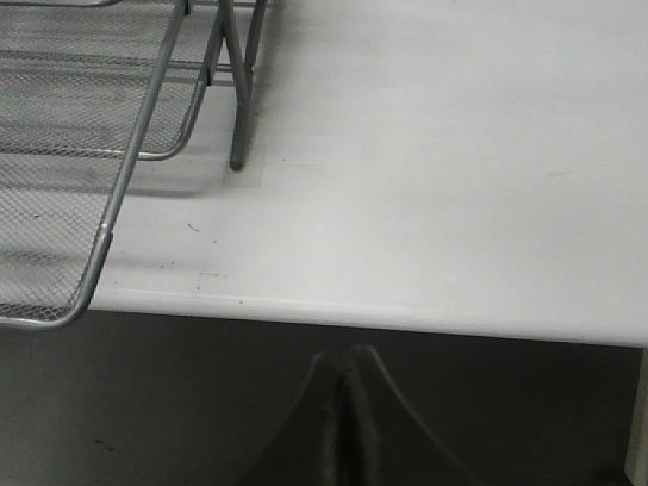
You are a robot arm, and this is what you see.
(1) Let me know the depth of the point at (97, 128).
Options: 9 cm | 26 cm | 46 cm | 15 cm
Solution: 46 cm
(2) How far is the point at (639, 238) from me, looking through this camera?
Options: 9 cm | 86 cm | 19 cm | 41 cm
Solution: 41 cm
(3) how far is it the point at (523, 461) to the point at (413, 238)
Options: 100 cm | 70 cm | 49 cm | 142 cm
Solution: 70 cm
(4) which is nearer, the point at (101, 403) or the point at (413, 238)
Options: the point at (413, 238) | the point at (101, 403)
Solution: the point at (413, 238)
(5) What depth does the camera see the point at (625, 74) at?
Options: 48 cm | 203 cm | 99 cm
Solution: 48 cm
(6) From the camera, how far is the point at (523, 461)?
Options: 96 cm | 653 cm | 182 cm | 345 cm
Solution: 96 cm
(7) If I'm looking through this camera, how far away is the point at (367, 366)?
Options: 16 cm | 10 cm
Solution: 10 cm
